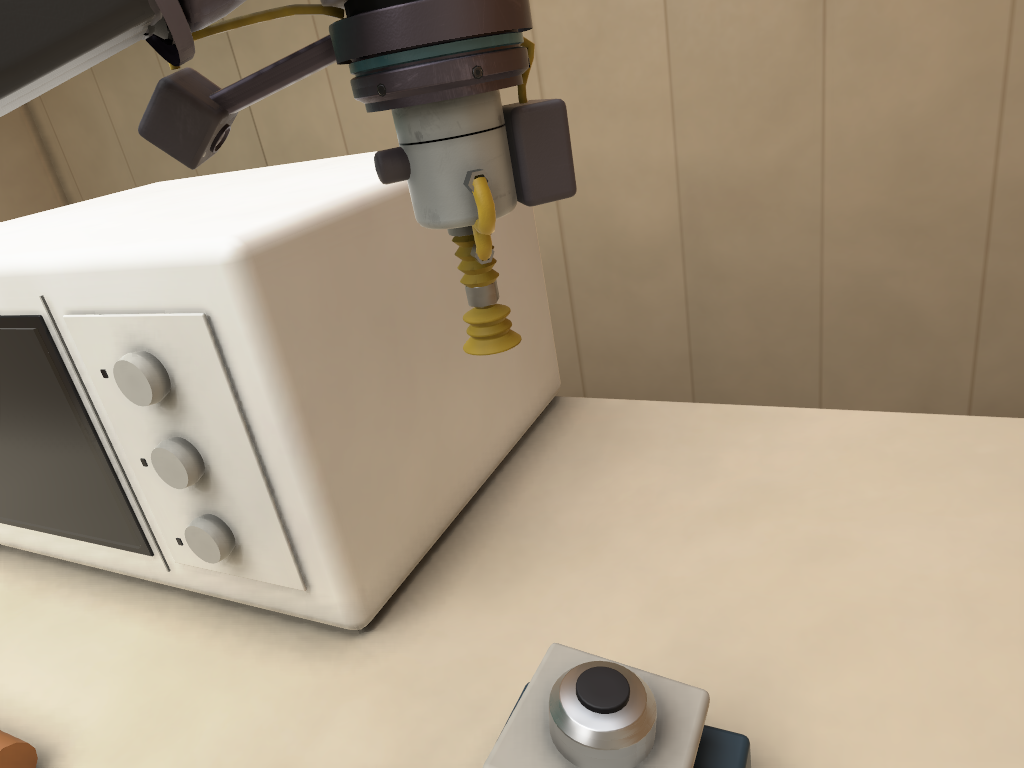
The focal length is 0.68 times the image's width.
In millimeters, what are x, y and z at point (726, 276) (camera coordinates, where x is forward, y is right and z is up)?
(1646, 502, 252)

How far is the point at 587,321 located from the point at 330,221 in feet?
4.578

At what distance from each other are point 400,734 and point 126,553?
34.7cm

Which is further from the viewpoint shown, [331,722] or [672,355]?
[672,355]

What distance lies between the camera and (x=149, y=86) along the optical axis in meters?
2.130

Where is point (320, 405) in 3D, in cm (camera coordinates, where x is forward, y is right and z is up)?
(49.5, -13.5, -1.5)

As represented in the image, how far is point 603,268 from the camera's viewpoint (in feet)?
5.801

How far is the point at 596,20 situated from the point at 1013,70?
0.795m

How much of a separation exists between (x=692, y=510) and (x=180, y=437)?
42.8 cm

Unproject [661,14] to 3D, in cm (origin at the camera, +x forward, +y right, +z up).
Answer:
(146.2, 31.1, 76.8)

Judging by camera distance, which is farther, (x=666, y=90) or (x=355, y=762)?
(x=666, y=90)

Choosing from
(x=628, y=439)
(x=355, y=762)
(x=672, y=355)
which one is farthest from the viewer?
(x=672, y=355)

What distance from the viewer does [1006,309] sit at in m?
1.435

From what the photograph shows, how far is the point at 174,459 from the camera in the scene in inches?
20.13

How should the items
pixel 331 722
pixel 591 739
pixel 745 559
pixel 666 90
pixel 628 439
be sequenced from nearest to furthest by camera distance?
pixel 591 739 → pixel 331 722 → pixel 745 559 → pixel 628 439 → pixel 666 90

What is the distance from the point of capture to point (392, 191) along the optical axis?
563 mm

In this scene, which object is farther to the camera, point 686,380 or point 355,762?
point 686,380

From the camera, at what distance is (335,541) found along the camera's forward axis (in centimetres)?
51.8

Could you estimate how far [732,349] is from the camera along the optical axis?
1.719 meters

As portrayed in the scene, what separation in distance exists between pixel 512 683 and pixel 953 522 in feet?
1.214

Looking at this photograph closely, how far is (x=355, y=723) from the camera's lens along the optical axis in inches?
18.87

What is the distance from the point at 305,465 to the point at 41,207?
2550 mm

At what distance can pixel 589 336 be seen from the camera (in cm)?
187.1
